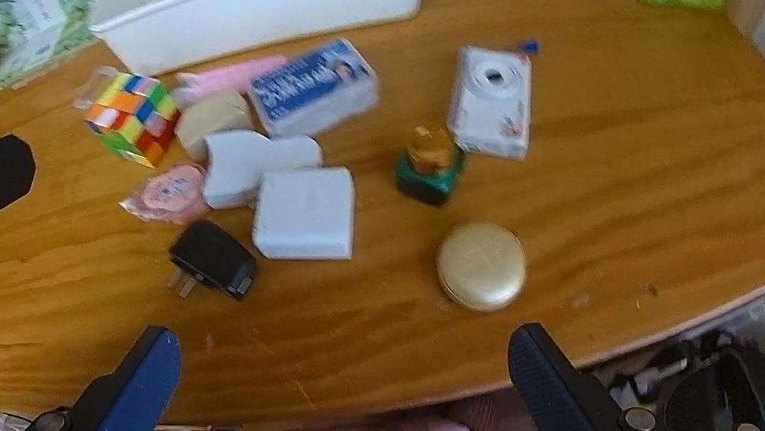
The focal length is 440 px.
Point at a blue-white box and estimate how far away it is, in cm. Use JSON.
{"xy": [315, 88], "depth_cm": 30.8}
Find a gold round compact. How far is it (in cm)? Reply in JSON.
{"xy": [481, 267], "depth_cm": 24.0}
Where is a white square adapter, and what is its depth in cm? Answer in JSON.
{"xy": [306, 214], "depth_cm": 26.5}
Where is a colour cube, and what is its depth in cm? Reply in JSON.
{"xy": [132, 118], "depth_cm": 30.4}
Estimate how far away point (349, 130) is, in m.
0.33
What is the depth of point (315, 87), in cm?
30.8
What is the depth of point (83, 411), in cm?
7.3
